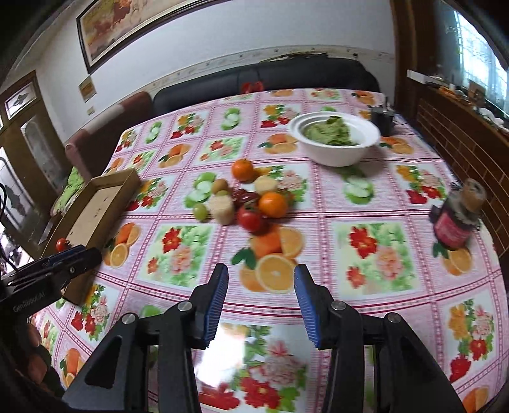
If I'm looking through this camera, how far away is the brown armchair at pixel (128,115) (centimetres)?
123.0 centimetres
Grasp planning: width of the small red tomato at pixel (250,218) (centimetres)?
3.5 centimetres
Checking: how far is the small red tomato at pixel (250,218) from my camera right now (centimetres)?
22.0 centimetres
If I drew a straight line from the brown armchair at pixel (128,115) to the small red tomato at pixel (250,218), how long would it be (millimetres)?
1755 millimetres
